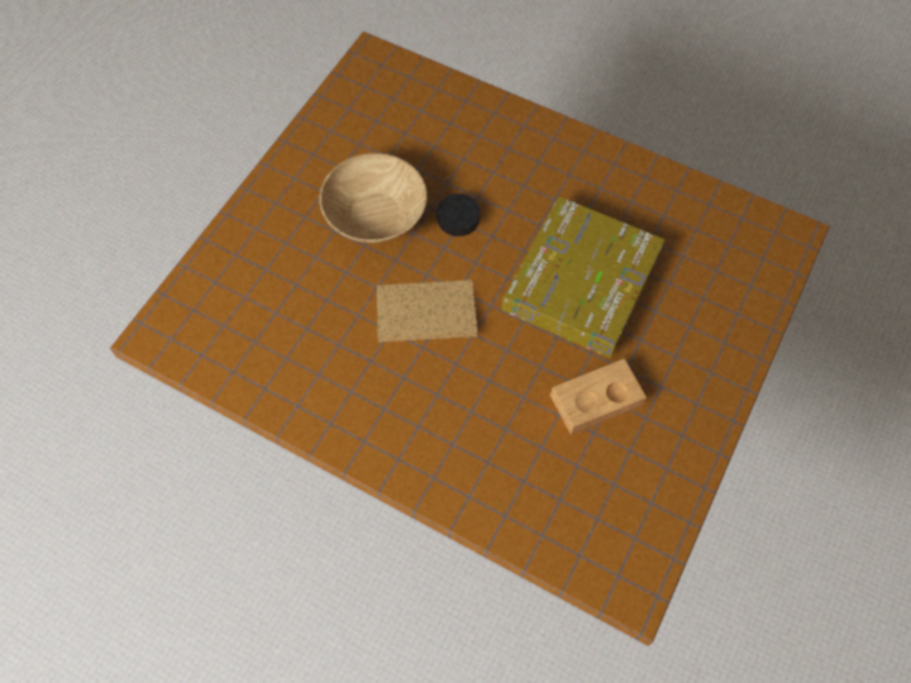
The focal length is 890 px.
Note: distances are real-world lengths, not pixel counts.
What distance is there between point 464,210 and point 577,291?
185 mm
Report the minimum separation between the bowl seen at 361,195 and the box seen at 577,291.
138 mm
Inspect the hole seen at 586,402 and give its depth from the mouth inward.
4 mm
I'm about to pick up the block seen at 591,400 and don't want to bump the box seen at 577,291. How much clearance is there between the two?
15 mm
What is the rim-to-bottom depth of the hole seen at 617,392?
9 mm
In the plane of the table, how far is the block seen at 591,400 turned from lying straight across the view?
23°
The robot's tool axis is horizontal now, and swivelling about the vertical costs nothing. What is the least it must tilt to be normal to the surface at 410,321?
80°
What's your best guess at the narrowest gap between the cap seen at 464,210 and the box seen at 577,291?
79 mm
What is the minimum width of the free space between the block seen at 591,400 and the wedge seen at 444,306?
115 mm
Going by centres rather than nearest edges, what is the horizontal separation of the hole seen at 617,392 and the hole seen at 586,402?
38 mm
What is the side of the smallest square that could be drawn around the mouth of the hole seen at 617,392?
26 mm
